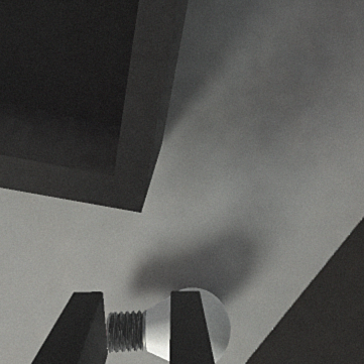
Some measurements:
Prompt: What's the distance from the claw tips to the bulb? Round it.
Response: About 2 centimetres

